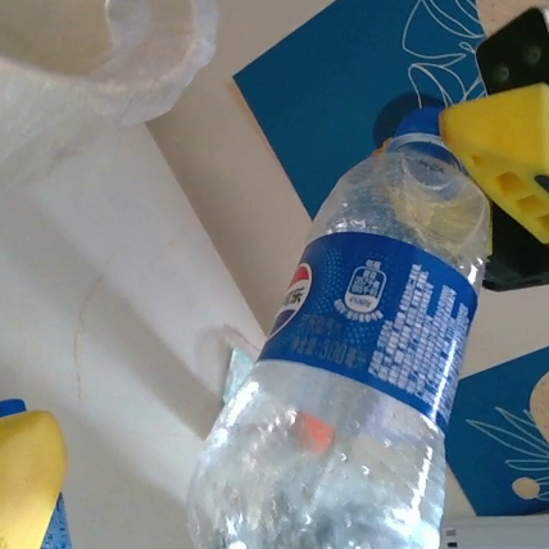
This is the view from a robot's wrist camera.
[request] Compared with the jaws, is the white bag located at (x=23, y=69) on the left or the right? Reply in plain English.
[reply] To bring the tool in line with the white bag located at (x=23, y=69), nudge it left.
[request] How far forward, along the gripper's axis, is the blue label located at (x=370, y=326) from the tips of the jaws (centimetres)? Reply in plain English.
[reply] The blue label located at (x=370, y=326) lies ahead of the gripper tips, along the gripper axis, by 3.7 centimetres.
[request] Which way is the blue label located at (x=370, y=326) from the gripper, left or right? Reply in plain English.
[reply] In the photo, the blue label located at (x=370, y=326) is found to the right of the gripper.
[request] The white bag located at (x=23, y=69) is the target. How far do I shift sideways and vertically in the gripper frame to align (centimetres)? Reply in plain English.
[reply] The alignment correction needed for the white bag located at (x=23, y=69) in gripper coordinates is 7.5 centimetres to the left and 5.7 centimetres up.
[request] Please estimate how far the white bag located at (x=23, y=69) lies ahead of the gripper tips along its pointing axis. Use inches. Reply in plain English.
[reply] Ignoring sideways offset, the white bag located at (x=23, y=69) is ahead of the fingertips along the approach axis by 2.6 inches.
